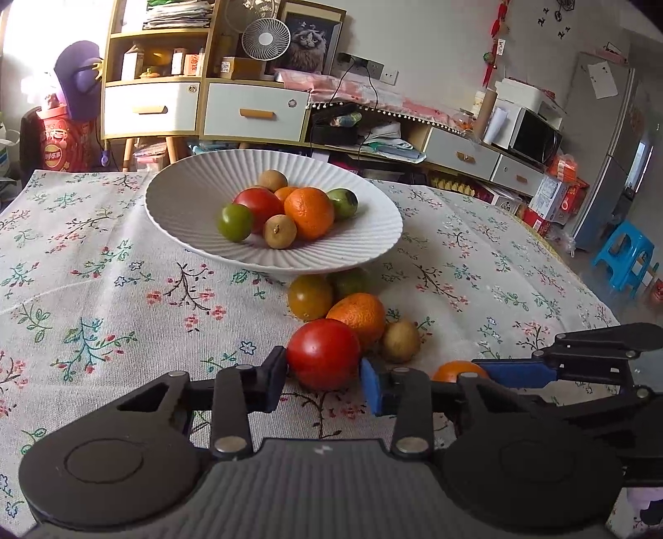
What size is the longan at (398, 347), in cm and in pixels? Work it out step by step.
Real span ~ 2.6 cm
Edge pixels: (392, 362), (410, 321)
Apparent span = sqrt((410 - 392)**2 + (362 - 321)**2) = 45 px
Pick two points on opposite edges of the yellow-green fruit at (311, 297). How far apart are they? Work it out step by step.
Real span ~ 2.9 cm
Edge pixels: (287, 300), (334, 296)
Apparent span = sqrt((334 - 287)**2 + (300 - 296)**2) = 47 px
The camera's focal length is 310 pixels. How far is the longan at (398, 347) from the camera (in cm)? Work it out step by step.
Depth = focal length * real span / apparent span = 310 * 2.6 / 45 = 17.9 cm
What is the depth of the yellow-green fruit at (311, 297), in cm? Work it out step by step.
Depth = focal length * real span / apparent span = 310 * 2.9 / 47 = 19.1 cm
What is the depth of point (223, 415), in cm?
7.2
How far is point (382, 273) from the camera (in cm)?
24.6
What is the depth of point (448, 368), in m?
0.154
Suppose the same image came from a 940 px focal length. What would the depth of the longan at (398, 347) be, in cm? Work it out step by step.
Depth = focal length * real span / apparent span = 940 * 2.6 / 45 = 54.3 cm
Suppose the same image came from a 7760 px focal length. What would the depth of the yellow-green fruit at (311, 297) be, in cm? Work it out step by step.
Depth = focal length * real span / apparent span = 7760 * 2.9 / 47 = 478.8 cm
